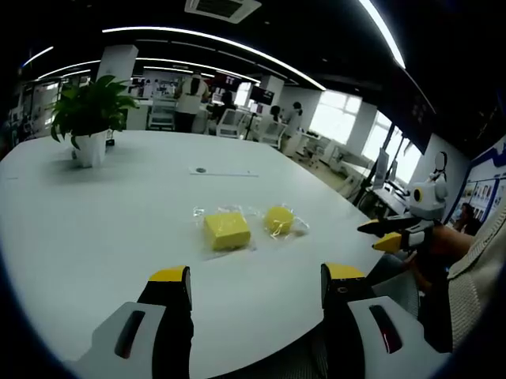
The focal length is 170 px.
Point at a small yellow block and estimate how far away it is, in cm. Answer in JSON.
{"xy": [227, 230], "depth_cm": 33.1}
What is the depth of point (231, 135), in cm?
289.2
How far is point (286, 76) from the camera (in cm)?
537.8
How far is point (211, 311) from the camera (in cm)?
20.7
